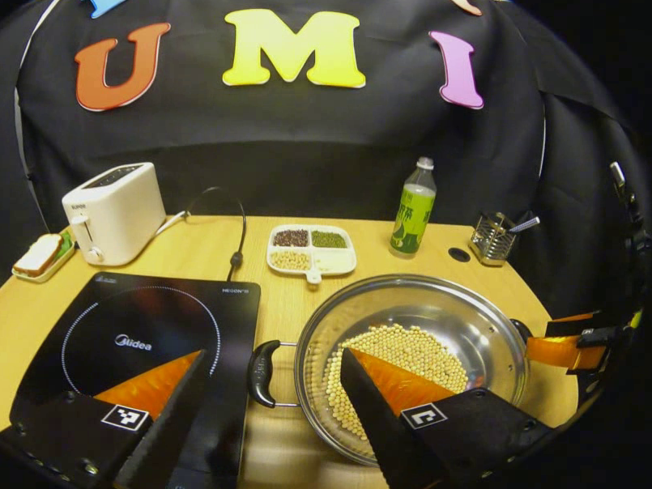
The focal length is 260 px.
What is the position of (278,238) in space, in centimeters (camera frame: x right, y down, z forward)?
(-9.4, -1.4, 50.4)

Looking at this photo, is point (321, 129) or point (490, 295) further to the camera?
point (321, 129)

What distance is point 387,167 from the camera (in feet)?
2.158

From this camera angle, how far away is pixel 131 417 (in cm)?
5.2

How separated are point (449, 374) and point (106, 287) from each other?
1.544 feet

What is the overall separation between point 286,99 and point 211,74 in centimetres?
20.5

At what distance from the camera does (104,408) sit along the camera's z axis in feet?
0.164

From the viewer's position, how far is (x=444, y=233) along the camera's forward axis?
63.2 centimetres

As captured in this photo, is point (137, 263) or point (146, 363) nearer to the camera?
point (146, 363)

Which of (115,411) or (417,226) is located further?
(417,226)

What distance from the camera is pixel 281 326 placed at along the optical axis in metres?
0.329

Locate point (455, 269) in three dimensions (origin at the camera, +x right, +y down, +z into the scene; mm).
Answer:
(273, 56, 490)

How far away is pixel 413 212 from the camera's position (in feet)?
1.466

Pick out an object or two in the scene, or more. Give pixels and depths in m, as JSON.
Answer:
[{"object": "pot", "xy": [411, 356], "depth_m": 0.272}, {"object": "induction cooktop", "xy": [144, 356], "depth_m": 0.193}]

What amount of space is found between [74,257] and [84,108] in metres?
0.490

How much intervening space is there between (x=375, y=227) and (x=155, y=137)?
61.6cm

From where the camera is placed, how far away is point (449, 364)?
0.866 ft

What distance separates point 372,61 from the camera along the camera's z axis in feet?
1.649
